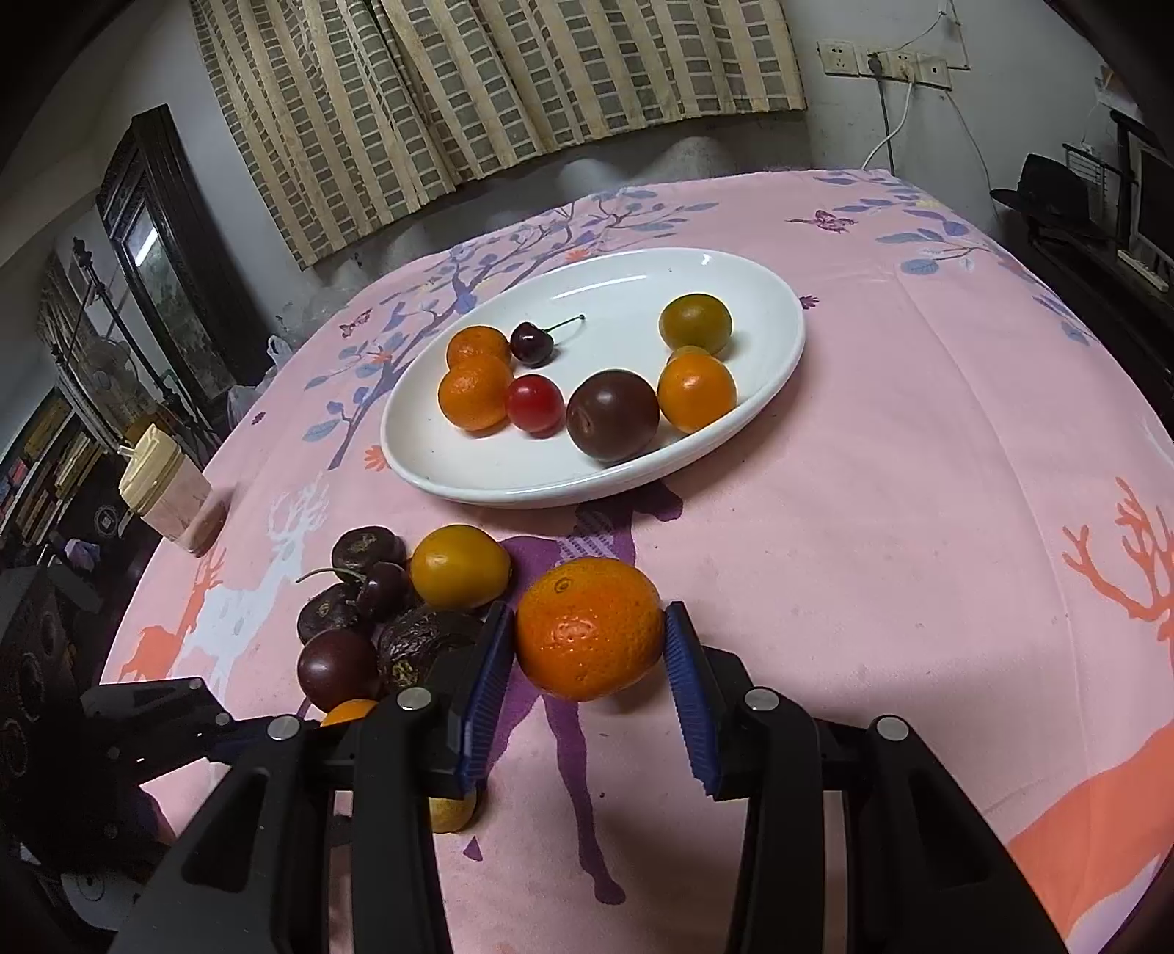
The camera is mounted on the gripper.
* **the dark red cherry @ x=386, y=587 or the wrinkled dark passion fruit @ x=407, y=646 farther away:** the dark red cherry
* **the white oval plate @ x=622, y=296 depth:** 12.2in
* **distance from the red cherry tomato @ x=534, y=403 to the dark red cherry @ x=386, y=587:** 4.4in
